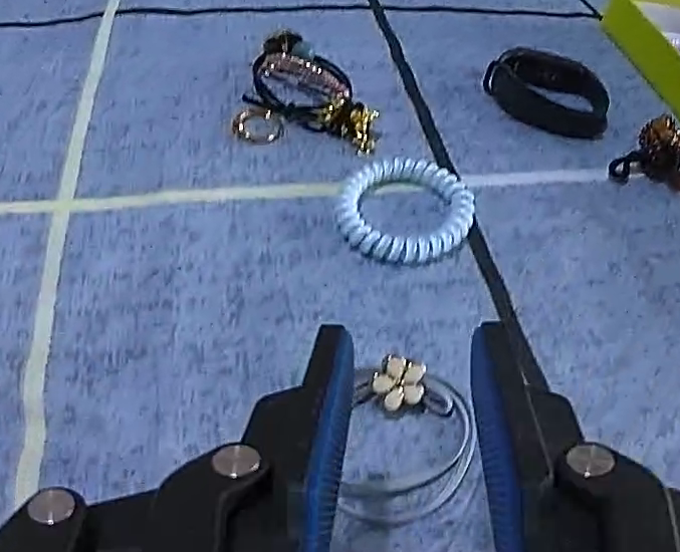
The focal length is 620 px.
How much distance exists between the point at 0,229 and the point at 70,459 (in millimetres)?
103

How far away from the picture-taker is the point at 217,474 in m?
0.079

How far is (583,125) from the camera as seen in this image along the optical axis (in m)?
0.277

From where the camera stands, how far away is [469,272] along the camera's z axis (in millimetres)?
223

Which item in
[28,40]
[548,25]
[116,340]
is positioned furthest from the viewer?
[548,25]

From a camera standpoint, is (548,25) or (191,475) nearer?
(191,475)

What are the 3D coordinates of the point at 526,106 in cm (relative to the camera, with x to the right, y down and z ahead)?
(9.0, -8.0, 27.9)

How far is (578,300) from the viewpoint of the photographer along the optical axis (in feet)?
0.713

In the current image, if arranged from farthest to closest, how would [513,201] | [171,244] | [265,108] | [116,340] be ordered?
[265,108] > [513,201] > [171,244] > [116,340]

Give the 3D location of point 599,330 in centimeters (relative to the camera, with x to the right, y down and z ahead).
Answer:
(9.2, 2.2, 20.9)

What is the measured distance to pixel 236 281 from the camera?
0.214 metres

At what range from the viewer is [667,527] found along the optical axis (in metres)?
0.063

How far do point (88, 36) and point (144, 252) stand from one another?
0.165 m

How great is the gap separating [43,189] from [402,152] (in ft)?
0.509

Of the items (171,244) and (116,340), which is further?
(171,244)

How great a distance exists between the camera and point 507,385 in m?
0.097

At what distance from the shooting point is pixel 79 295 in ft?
0.671

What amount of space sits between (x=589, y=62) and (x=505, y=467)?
317mm

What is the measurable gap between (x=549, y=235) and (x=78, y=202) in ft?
0.622

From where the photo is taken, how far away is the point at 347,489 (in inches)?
6.61

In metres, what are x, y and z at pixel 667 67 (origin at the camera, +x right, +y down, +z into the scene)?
(0.186, -0.115, 0.301)

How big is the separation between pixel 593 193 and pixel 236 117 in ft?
0.535
